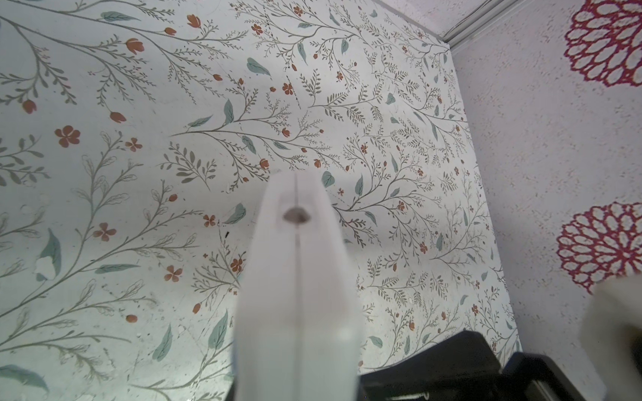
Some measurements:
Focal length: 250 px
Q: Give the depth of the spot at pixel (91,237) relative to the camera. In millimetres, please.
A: about 183 millimetres
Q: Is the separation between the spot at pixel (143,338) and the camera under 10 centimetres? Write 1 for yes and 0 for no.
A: 0
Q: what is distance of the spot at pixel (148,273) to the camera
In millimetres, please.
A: about 200 millimetres
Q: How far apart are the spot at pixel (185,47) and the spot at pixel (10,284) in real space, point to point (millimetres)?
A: about 246 millimetres
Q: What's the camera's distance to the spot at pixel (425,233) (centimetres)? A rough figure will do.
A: about 44 centimetres
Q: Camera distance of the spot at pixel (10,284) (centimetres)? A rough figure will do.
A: about 15 centimetres
